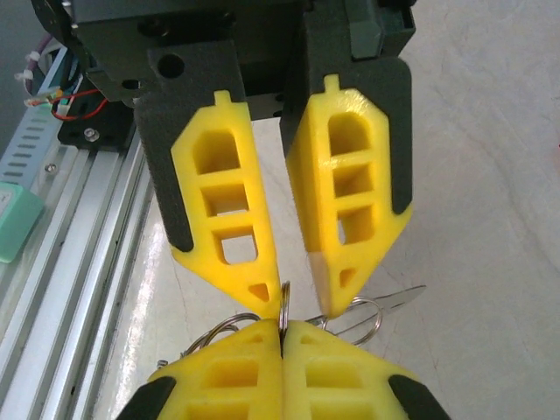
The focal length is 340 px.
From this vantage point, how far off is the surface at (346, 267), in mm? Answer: Around 94 mm
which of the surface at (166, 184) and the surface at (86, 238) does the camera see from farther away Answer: The surface at (86, 238)
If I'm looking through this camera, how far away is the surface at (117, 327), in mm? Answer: Around 273 mm
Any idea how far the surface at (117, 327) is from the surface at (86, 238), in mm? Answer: Around 86 mm
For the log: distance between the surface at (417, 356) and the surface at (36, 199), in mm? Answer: Around 348 mm
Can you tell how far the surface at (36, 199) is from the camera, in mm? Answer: Around 298 mm
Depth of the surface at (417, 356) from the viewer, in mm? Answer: Around 273 mm
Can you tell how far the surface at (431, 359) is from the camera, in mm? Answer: Around 273 mm
